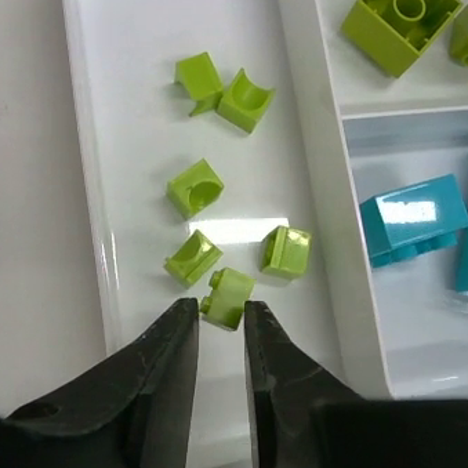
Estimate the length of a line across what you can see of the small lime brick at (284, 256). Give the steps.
Real span ~ 1.7 cm
Edge pixels: (281, 276), (290, 228)
Apparent span = sqrt((290 - 281)**2 + (276 - 228)**2) = 49 px
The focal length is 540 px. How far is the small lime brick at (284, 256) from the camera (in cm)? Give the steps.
Distance = focal length * real span / apparent span = 540 * 1.7 / 49 = 18.7 cm
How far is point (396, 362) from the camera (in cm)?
20.4
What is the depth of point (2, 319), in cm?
18.8
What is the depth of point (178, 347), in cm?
10.8
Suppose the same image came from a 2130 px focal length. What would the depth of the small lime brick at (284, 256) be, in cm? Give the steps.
Distance = focal length * real span / apparent span = 2130 * 1.7 / 49 = 73.9 cm
